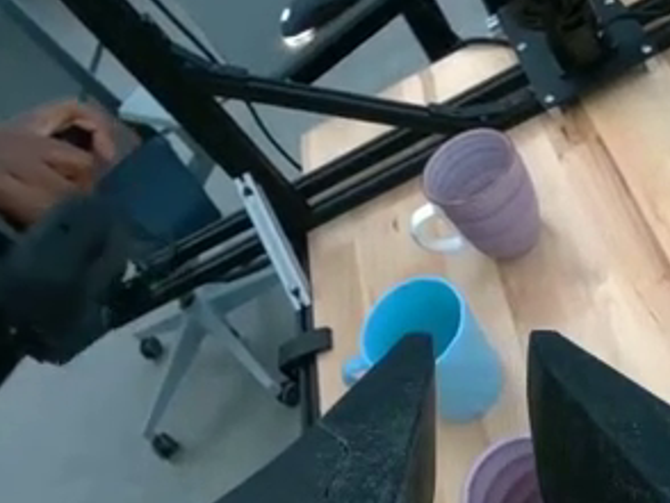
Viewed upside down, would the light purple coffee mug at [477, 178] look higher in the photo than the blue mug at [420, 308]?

no

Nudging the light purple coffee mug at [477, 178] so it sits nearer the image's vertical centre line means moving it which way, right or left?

left

